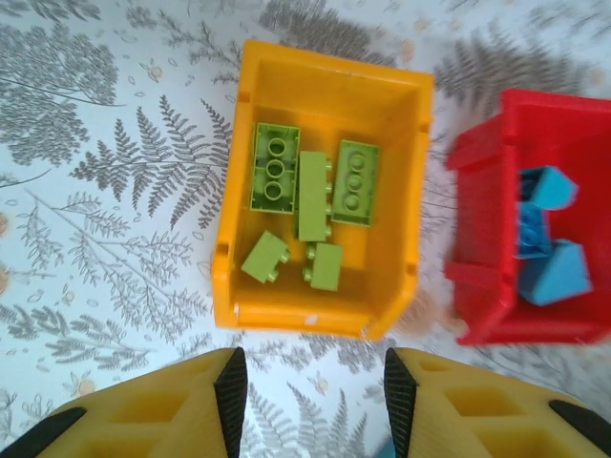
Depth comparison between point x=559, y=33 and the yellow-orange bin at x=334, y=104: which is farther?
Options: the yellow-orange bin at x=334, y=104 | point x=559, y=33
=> point x=559, y=33
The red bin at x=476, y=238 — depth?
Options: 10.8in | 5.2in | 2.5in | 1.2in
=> 10.8in
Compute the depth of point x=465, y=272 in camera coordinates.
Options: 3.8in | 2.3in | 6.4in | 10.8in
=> 10.8in
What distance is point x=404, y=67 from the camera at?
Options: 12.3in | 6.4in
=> 12.3in
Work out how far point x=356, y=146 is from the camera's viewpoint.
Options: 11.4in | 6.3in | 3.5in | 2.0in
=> 11.4in
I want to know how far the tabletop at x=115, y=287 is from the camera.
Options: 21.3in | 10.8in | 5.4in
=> 10.8in
